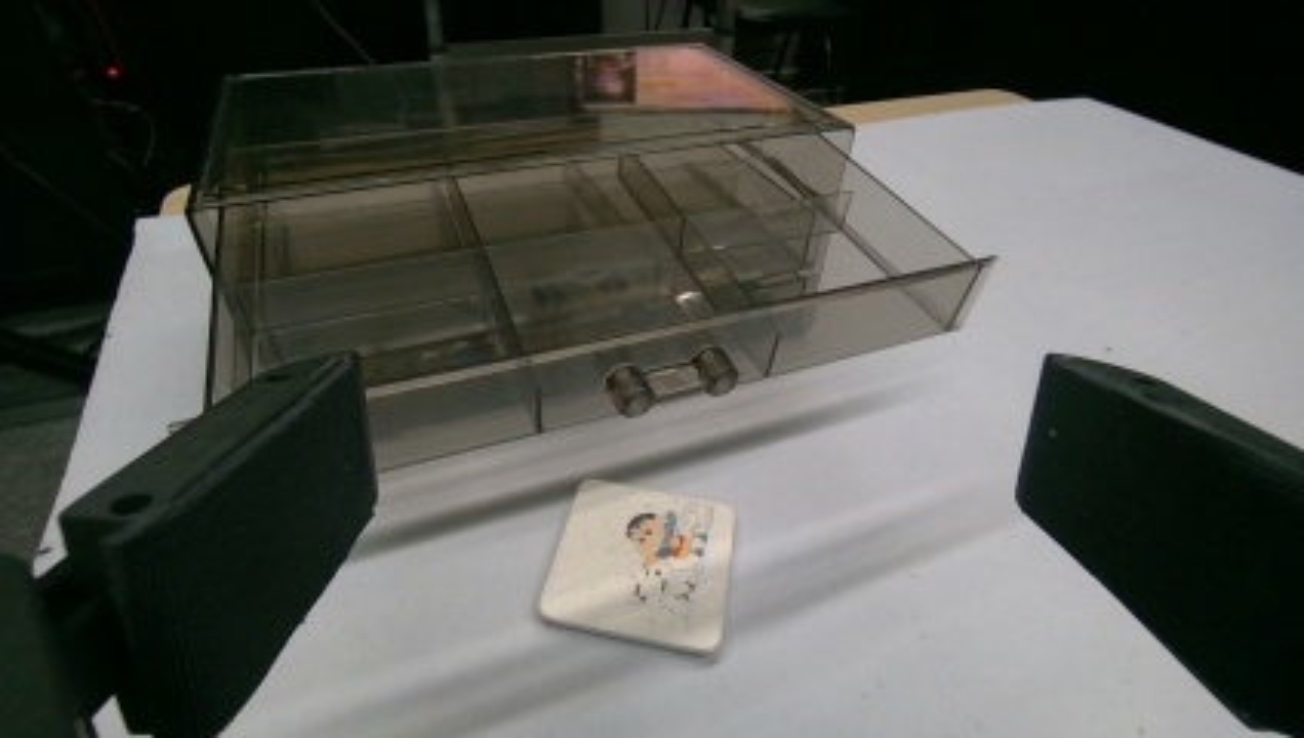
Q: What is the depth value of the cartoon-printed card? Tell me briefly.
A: It's 216 mm away.
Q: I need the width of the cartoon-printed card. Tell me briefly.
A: 58 mm or so.
